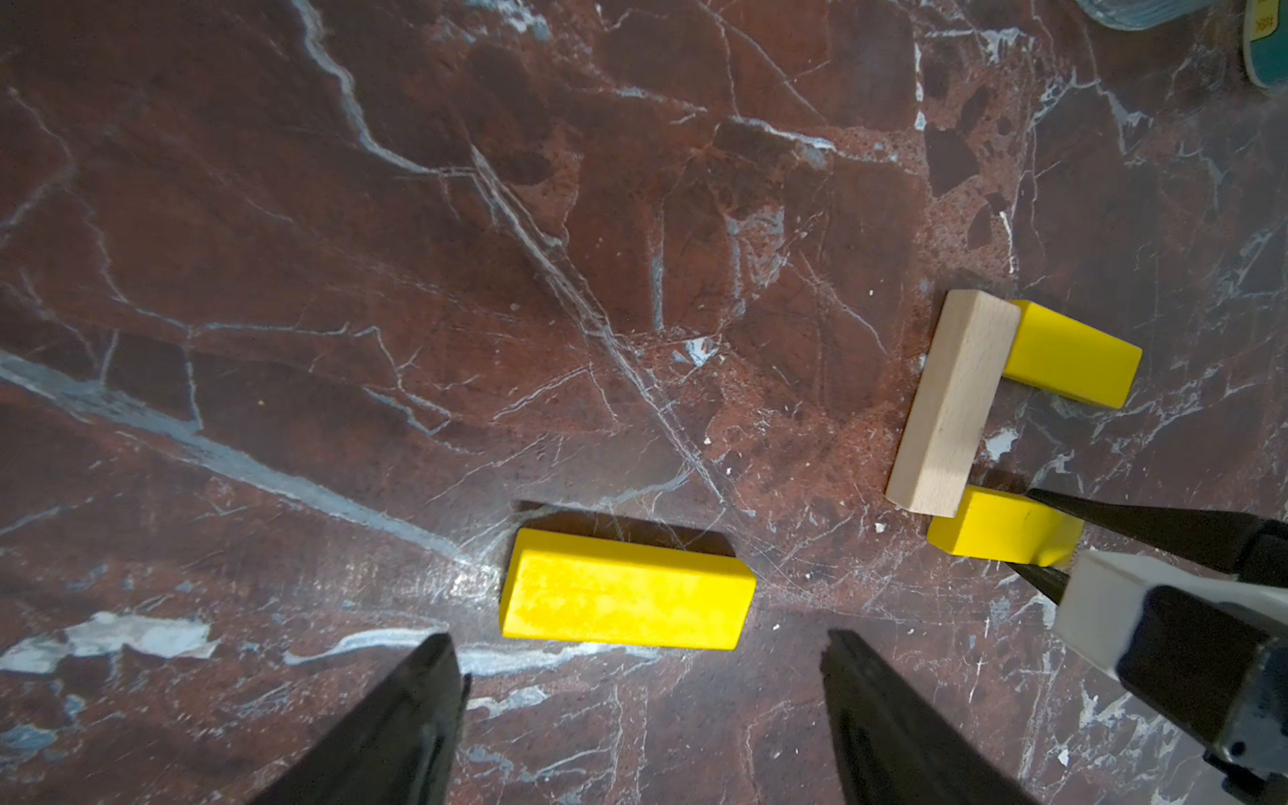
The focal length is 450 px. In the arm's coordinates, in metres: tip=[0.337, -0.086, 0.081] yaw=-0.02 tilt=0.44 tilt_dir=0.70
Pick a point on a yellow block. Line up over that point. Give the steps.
Yellow block: pixel (597, 591)
Where the gripper would land: (576, 514)
Offset right in the image: about 0.003 m
Offset up in the image: about -0.020 m
Image right, in the arm's axes = (cos(yaw), sin(yaw)) = (cos(-0.02), sin(-0.02)) = (1.000, -0.020)
Image up, in the arm's axes = (-sin(yaw), cos(yaw)) = (0.020, 1.000)
Move = offset right * image right + offset up * image up = 0.003 * (1.000, -0.020) + (-0.020) * (0.020, 1.000) = (0.003, -0.020) m
New position = tip + move = (0.337, -0.086) + (0.003, -0.020) = (0.340, -0.106) m
Distance to move = sqrt(0.003^2 + (-0.020)^2) = 0.02022 m
Already lined up (within 0.02 m)? 0.02022 >= 0.02, so no
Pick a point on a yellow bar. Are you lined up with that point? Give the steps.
Yellow bar: pixel (1003, 526)
Where the gripper would land: (576, 514)
Offset right in the image: about 0.200 m
Offset up in the image: about -0.028 m
Image right, in the arm's axes = (cos(yaw), sin(yaw)) = (cos(-0.02), sin(-0.02)) = (1.000, -0.020)
Image up, in the arm's axes = (-sin(yaw), cos(yaw)) = (0.020, 1.000)
Move = offset right * image right + offset up * image up = 0.200 * (1.000, -0.020) + (-0.028) * (0.020, 1.000) = (0.199, -0.032) m
New position = tip + move = (0.337, -0.086) + (0.199, -0.032) = (0.536, -0.118) m
Distance to move = sqrt(0.199^2 + (-0.032)^2) = 0.202 m
Lined up (within 0.02 m)? 0.202 >= 0.02, so no
